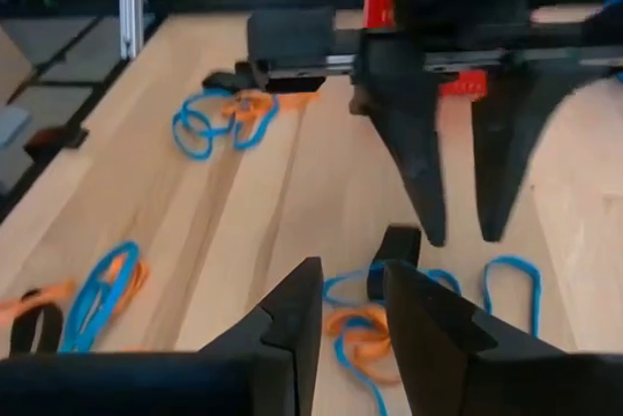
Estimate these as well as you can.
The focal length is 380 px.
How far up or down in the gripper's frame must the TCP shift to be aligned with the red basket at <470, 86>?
The gripper should go 4.1 centimeters up.

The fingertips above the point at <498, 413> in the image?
Yes.

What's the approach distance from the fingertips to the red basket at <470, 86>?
About 27.7 centimeters, forward only.

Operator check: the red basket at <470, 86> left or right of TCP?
For the red basket at <470, 86>, it's right.

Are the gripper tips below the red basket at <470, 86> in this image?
Yes.

